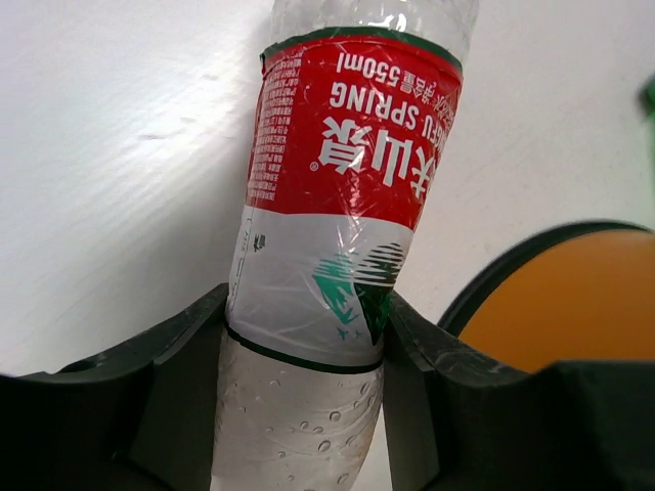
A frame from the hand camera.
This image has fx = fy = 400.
The camera sees point [273, 265] at a depth of 4.3 inches.
The camera sees point [114, 267] at a depth of 7.1 inches.
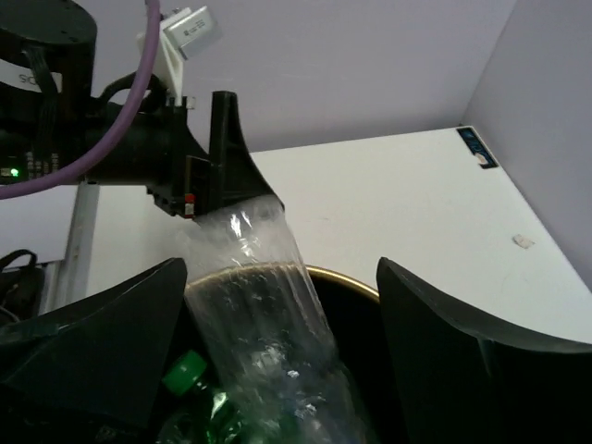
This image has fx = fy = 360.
The camera sees point [9, 225] at a depth of 21.4 inches.
The camera sees point [277, 200] at a depth of 12.5 inches.
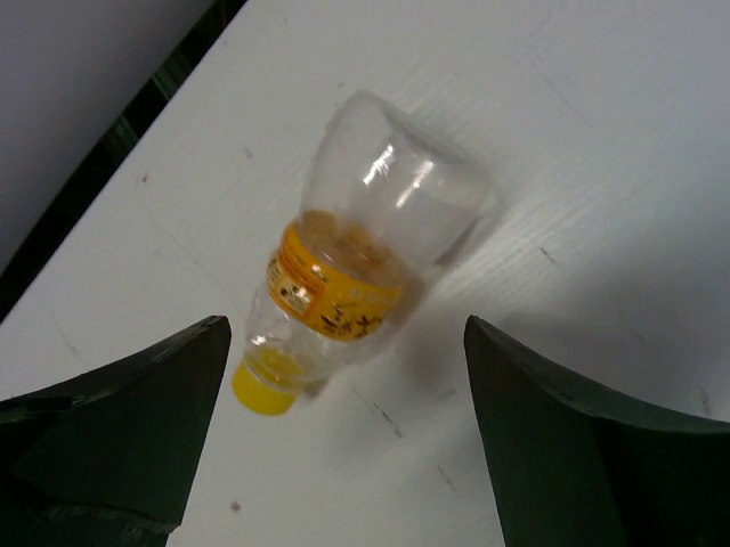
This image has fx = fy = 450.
The camera sees point [65, 488] at a depth of 2.7 inches.
The camera sees point [399, 318] at a depth of 8.3 inches.
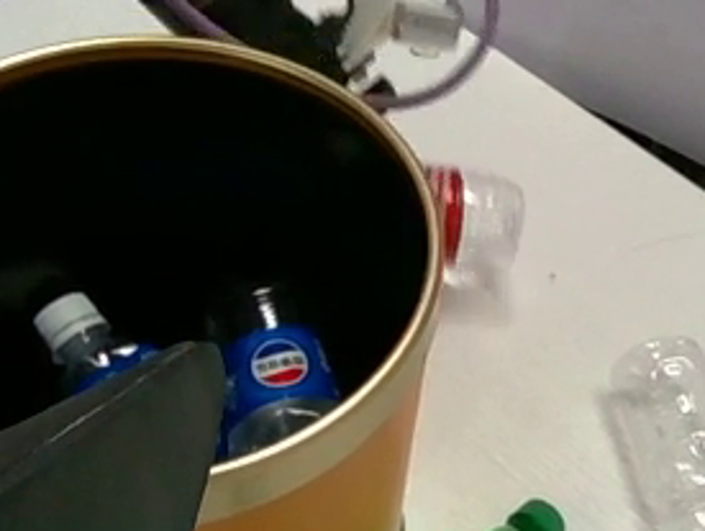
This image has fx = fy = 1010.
The camera sees point [506, 424] at a depth of 25.3 inches.
The camera sees point [67, 357] at a depth of 20.9 inches.
